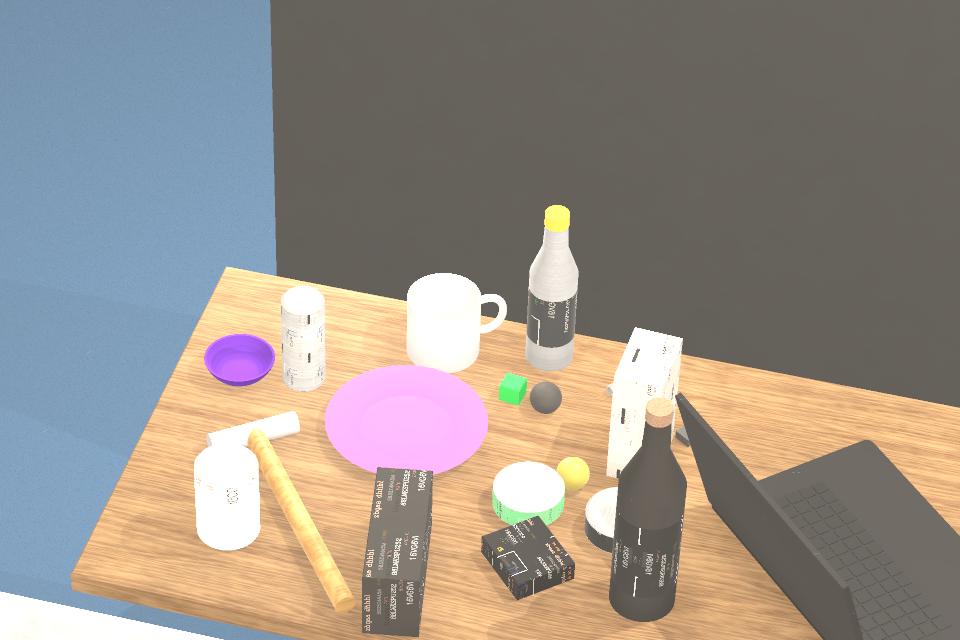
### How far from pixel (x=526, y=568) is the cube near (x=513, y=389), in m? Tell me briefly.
My estimate is 0.30 metres.

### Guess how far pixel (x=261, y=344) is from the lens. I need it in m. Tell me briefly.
Approximately 3.64 metres.

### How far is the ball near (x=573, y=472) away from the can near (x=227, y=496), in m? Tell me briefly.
About 0.42 metres apart.

